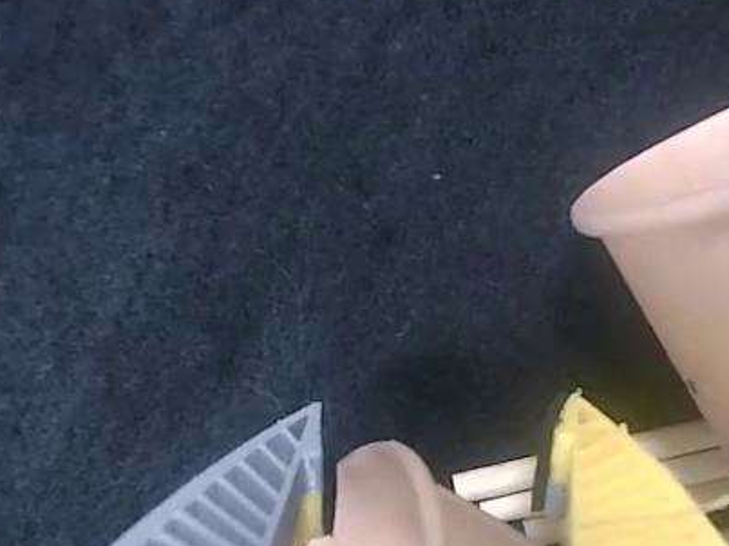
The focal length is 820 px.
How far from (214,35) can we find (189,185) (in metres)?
0.025

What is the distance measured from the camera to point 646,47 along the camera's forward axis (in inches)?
5.60

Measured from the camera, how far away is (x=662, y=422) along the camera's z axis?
149mm

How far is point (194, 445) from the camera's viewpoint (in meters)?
0.146

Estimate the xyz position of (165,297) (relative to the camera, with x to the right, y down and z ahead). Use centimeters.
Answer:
(-3.4, 0.4, 14.3)

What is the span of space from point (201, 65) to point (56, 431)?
0.219 ft

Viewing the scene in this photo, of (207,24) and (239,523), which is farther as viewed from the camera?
(207,24)

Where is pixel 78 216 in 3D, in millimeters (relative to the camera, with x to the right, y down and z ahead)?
(-47, -9, 141)

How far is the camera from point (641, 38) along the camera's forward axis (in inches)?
5.59

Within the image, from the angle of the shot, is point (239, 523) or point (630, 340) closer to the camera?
point (239, 523)

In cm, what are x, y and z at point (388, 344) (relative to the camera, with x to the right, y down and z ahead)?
(0.4, 1.3, 14.5)

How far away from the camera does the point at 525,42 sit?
141 millimetres

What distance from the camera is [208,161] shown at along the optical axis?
5.54 inches

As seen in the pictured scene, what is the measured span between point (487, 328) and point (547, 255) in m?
0.017

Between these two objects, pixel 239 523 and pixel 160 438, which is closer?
pixel 239 523

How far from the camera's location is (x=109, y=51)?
5.45 inches

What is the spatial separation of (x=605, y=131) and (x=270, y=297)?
65mm

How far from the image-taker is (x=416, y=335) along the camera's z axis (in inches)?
5.72

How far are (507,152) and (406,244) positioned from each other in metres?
0.024

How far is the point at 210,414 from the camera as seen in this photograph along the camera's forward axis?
0.145m
